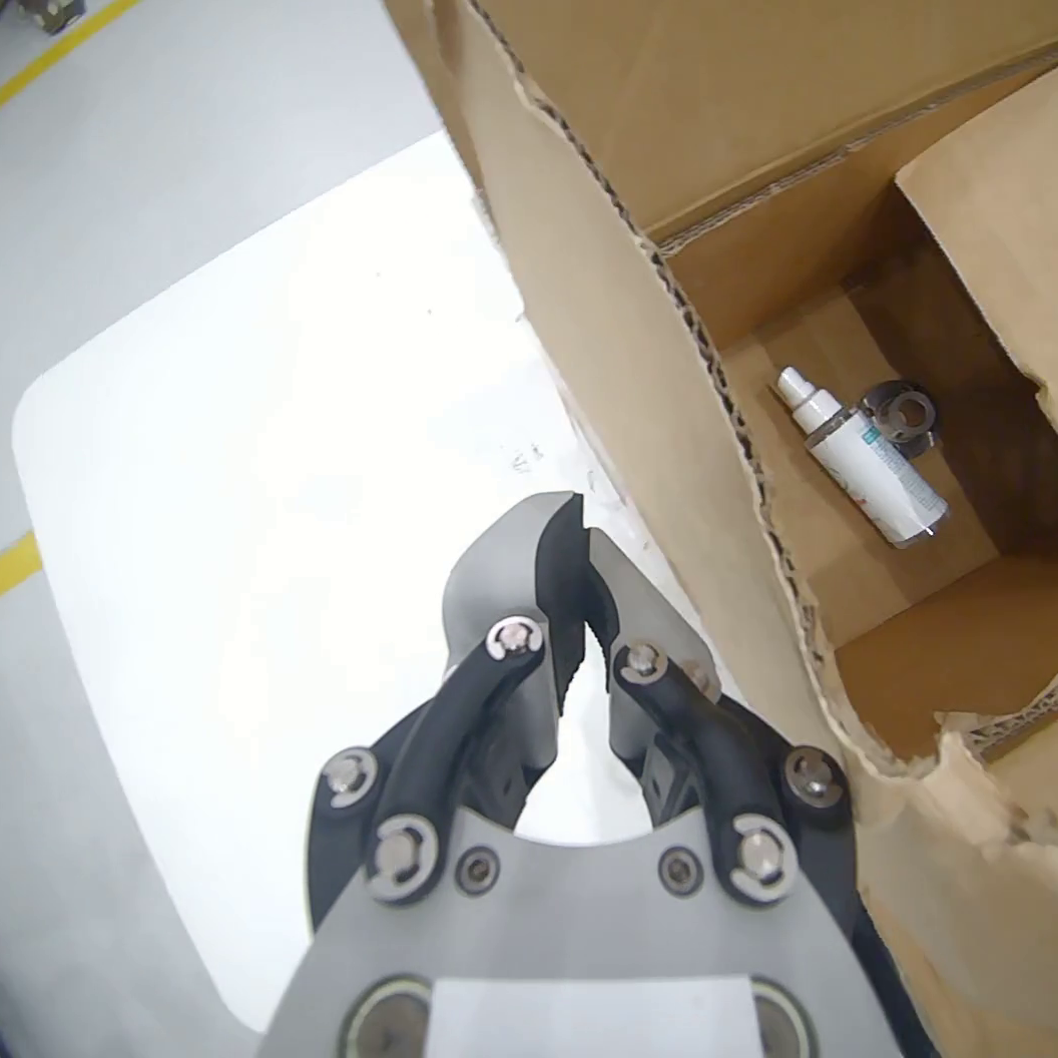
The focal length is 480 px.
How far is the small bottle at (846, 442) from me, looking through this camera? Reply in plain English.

It's 0.298 m away.

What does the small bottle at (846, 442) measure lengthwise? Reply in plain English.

Roughly 0.139 m.

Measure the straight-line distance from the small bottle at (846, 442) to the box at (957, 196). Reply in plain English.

0.136 m

